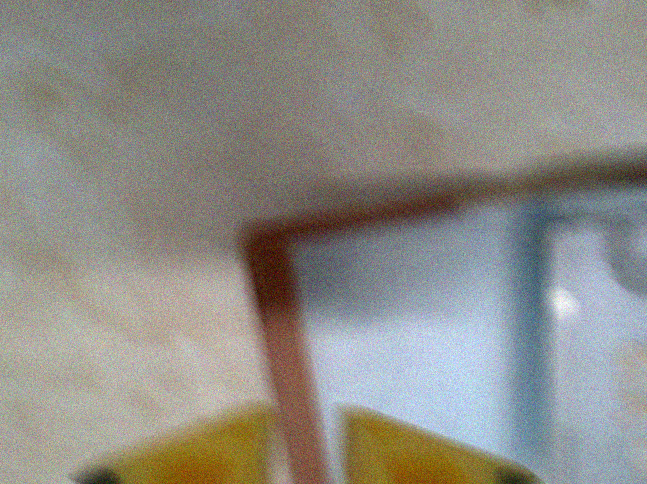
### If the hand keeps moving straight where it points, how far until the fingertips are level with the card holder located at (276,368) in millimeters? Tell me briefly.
Approximately 36mm.

